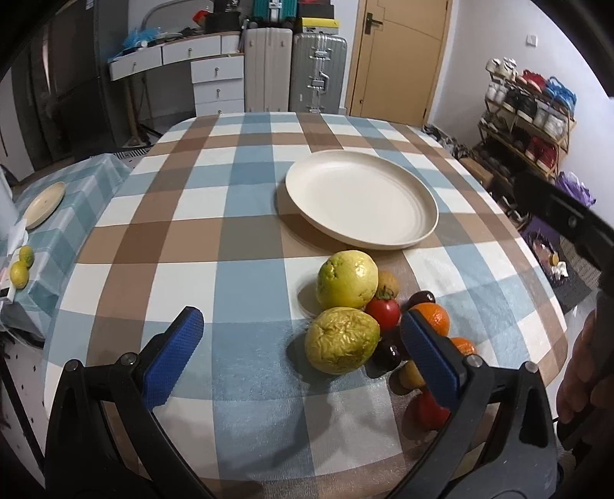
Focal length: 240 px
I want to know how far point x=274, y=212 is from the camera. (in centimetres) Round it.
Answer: 29 centimetres
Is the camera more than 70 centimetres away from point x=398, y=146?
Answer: no
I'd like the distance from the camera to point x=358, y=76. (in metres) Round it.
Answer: 1.90 metres
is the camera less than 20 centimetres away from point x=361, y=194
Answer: no
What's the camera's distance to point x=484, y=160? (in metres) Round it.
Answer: 1.26 metres
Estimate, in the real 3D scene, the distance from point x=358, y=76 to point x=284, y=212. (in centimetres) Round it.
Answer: 236 centimetres
